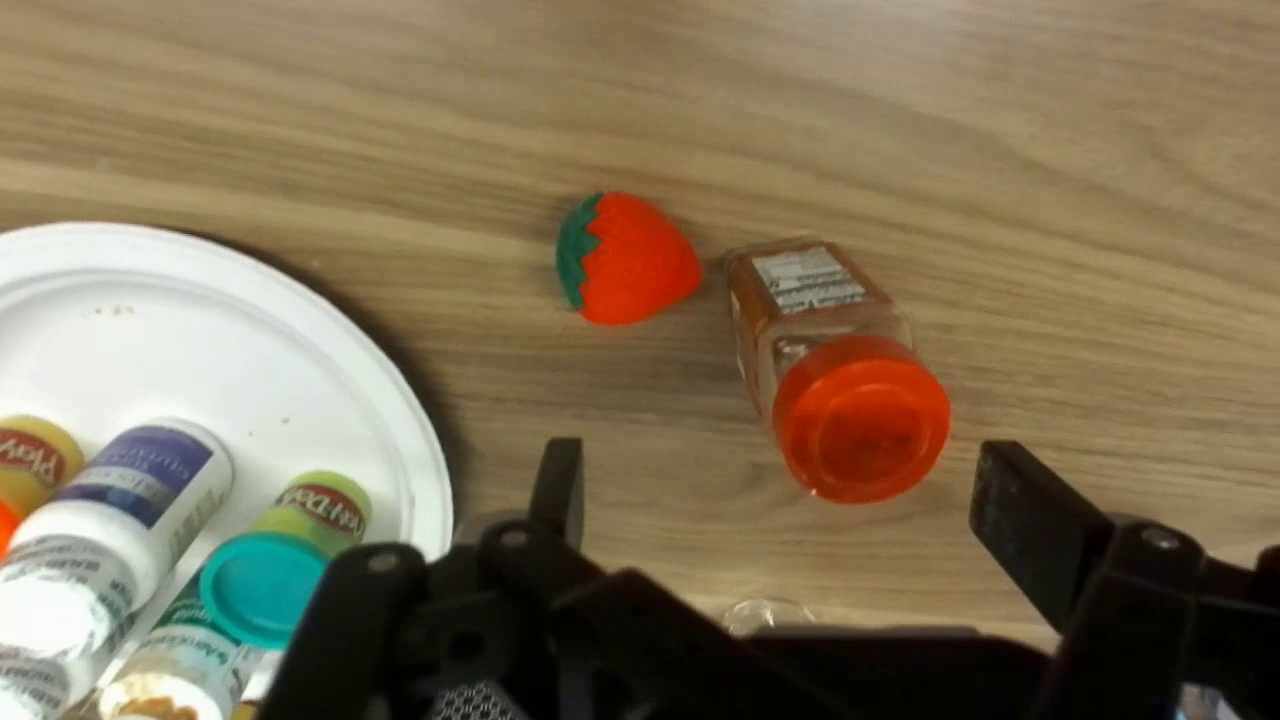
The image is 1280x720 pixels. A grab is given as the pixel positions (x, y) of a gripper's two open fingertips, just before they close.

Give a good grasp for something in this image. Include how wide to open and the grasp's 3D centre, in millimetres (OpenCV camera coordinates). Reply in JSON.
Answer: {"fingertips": [[723, 405], [948, 363]], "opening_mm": 66, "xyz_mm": [56, 6, 215]}

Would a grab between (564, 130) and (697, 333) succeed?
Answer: No

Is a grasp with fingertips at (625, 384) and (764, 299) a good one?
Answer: No

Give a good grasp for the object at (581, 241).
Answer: [[574, 351], [678, 144]]

